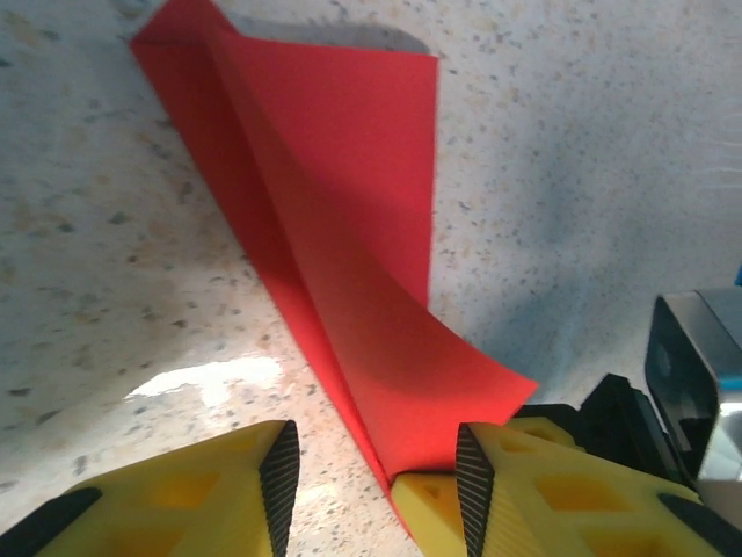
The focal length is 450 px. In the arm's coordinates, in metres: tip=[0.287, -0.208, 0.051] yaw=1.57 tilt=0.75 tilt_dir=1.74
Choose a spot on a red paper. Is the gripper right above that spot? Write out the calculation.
Red paper: at (310, 139)
Spot straight below the gripper: (274, 364)
Gap right in the image: about 0.014 m
Gap up in the image: about 0.058 m
Image right, in the arm's axes = (cos(yaw), sin(yaw)) = (cos(1.57), sin(1.57)) = (0.001, 1.000)
Image up, in the arm's axes = (-sin(yaw), cos(yaw)) = (-1.000, 0.001)
Move = gap right * image right + gap up * image up = 0.014 * (0.001, 1.000) + 0.058 * (-1.000, 0.001) = (-0.058, 0.014) m
Goal = tip + move = (0.287, -0.208) + (-0.058, 0.014) = (0.229, -0.194) m
Length of the move = sqrt((-0.058)^2 + 0.014^2) = 0.060 m
Lined up (within 0.02 m)? 0.060 >= 0.02, so no
